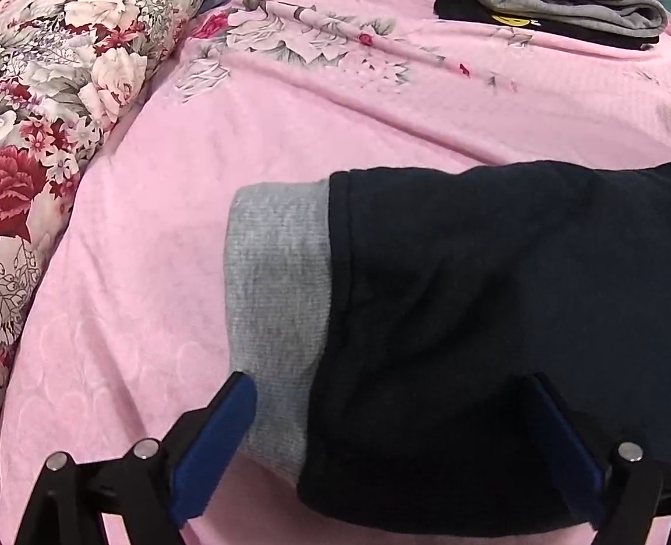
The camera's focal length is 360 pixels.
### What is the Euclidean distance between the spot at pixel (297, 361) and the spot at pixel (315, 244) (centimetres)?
About 4.0 cm, straight-line.

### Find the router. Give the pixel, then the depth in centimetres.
This photo doesn't show any router.

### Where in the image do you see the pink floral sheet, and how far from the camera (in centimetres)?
(385, 101), 22.3 cm

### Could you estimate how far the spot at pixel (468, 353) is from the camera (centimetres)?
Roughly 11.3 cm from the viewpoint.

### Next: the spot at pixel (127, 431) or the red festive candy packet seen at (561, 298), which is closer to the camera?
I'd need a view that shows the red festive candy packet, and this one doesn't.

